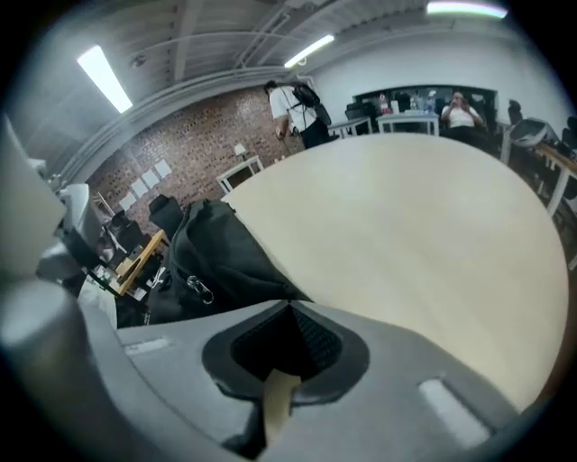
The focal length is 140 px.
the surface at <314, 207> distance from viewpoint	25.5 cm.
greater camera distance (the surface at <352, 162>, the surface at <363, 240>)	The surface at <352, 162>.
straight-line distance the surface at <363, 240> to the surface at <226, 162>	308.1 cm.
